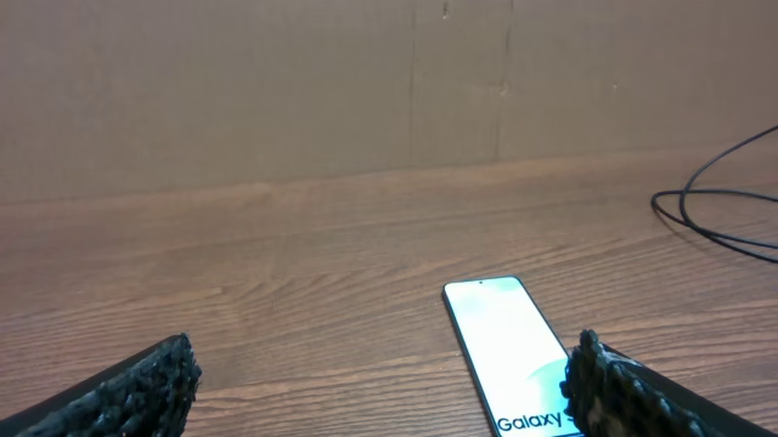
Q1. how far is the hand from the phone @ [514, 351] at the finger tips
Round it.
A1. About 24 cm.

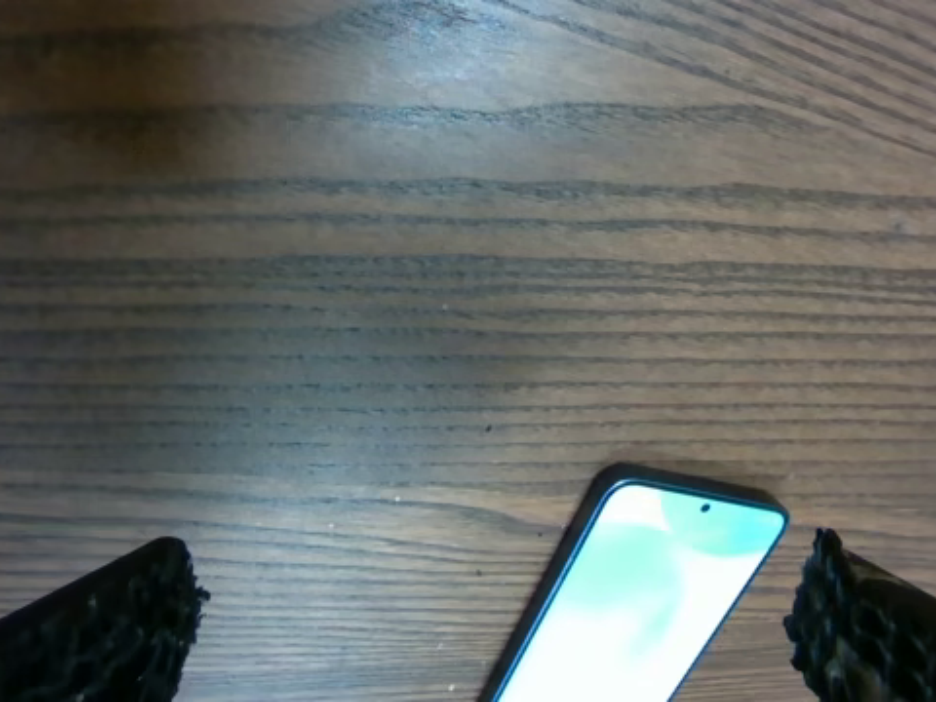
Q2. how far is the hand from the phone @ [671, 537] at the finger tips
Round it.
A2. About 12 cm.

